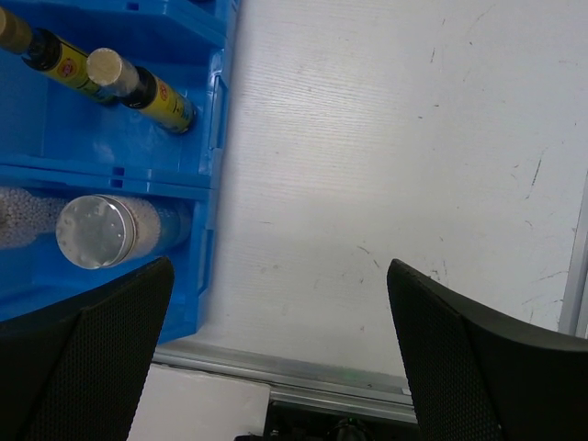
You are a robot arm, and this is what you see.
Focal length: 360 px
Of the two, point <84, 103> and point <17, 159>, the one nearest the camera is point <17, 159>.
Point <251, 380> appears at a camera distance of 43.0 cm.
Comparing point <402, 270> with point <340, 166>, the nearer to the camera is point <402, 270>.
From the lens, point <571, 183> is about 39.5 cm away.
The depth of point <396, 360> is 41.8 cm.
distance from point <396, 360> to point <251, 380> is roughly 17.4 cm
